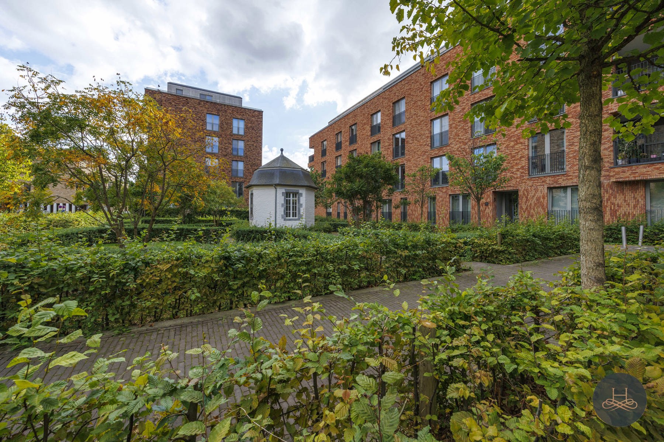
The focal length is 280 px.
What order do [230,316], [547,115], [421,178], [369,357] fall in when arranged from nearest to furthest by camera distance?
[369,357] → [547,115] → [230,316] → [421,178]

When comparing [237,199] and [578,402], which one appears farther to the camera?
[237,199]

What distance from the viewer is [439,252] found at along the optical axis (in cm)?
764

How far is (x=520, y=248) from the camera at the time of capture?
980cm

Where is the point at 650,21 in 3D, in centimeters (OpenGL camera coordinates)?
(350, 220, -304)

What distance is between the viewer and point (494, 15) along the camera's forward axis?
2.68 m

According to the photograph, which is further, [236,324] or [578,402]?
[236,324]

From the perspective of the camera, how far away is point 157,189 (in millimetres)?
11922

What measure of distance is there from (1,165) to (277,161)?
720 inches

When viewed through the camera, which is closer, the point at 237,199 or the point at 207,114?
the point at 237,199

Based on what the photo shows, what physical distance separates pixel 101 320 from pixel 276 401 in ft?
14.5

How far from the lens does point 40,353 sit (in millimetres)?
938

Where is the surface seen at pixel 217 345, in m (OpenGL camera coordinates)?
(-1.58, -1.72, -3.80)

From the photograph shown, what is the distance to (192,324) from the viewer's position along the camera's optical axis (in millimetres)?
4586

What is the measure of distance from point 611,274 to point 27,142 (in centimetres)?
1289

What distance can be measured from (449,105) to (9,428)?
15.8 feet

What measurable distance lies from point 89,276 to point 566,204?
67.1 feet

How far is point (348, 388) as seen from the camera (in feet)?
4.83

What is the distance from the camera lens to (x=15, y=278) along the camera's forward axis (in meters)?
3.56

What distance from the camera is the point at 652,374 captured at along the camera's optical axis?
3.36 feet

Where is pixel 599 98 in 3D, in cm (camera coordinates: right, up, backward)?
(291, 134, -301)

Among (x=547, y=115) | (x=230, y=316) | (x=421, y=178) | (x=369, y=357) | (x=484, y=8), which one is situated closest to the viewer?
(x=369, y=357)

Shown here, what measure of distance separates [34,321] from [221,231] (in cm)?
1383
